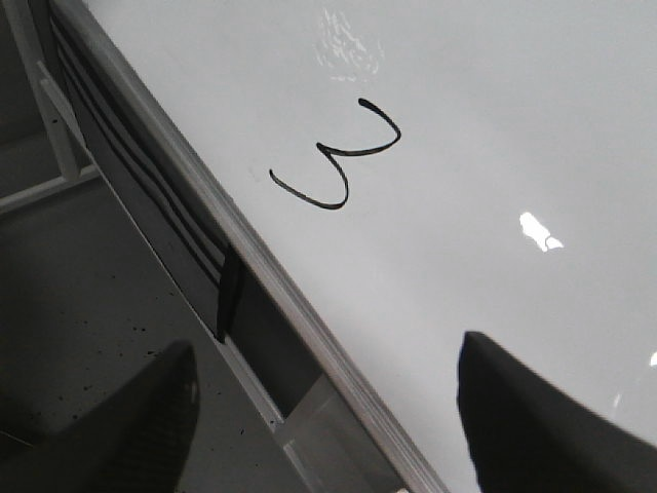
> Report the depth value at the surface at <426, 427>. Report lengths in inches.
The surface at <426, 427> sits about 11.5 inches away.
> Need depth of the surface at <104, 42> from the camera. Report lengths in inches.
About 15.6 inches.
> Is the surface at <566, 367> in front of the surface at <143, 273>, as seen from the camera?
Yes
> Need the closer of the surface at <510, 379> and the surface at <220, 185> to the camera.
Should be the surface at <510, 379>.
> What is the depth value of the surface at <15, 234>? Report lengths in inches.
46.6 inches or so.
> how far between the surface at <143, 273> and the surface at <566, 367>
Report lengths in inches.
It's about 43.0 inches.
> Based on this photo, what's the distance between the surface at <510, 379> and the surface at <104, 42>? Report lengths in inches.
approx 16.2 inches
